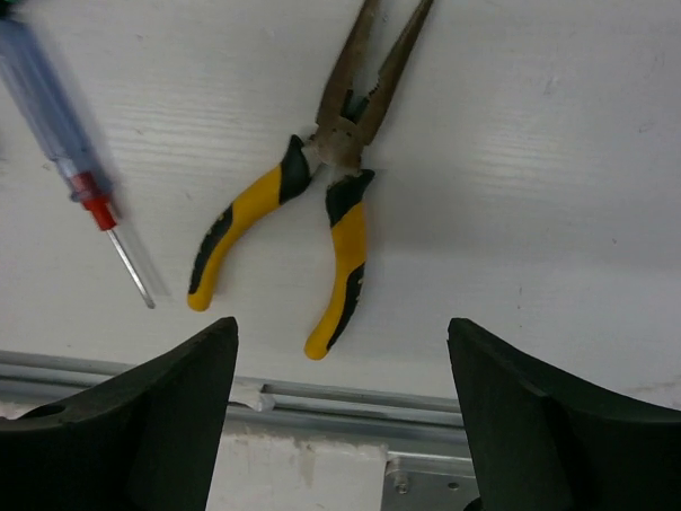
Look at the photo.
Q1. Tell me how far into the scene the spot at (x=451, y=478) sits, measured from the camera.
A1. 25.2cm

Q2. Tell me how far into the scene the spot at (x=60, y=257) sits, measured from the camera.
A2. 22.0cm

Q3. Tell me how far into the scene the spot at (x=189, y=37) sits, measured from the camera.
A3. 16.5cm

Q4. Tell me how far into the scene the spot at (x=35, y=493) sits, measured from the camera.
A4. 5.6cm

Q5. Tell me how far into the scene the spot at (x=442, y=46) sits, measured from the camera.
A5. 15.7cm

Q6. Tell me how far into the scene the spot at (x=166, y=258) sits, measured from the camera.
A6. 21.3cm

